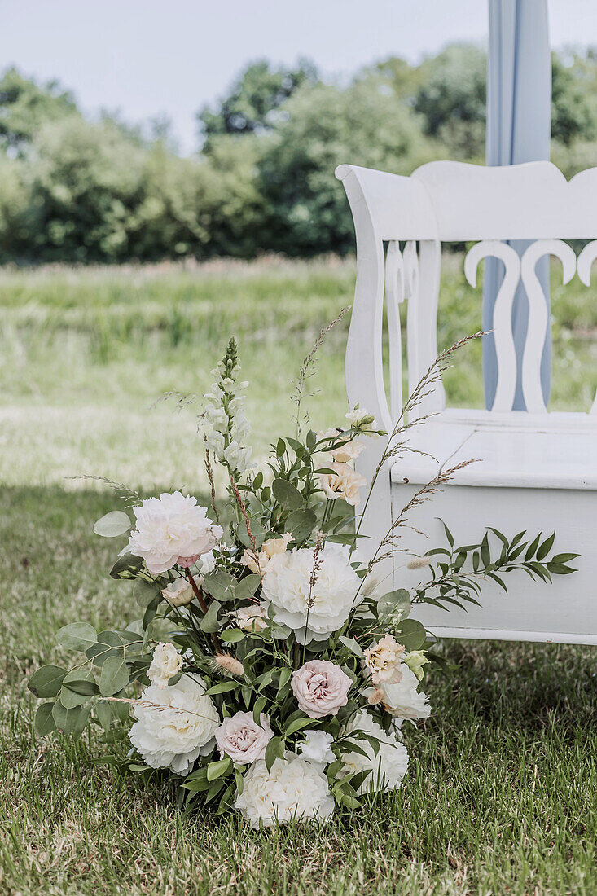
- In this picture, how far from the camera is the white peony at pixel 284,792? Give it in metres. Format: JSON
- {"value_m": 1.90}
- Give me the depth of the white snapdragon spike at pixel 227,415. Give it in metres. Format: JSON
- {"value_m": 1.93}
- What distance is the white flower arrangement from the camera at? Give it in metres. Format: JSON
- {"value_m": 1.91}
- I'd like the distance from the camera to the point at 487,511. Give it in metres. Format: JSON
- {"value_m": 2.02}
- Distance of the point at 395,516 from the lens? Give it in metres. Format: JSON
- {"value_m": 2.07}
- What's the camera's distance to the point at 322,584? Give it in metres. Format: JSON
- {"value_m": 1.87}
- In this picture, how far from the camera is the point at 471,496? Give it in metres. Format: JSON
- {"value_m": 2.02}
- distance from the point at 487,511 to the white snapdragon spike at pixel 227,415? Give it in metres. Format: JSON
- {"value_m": 0.43}
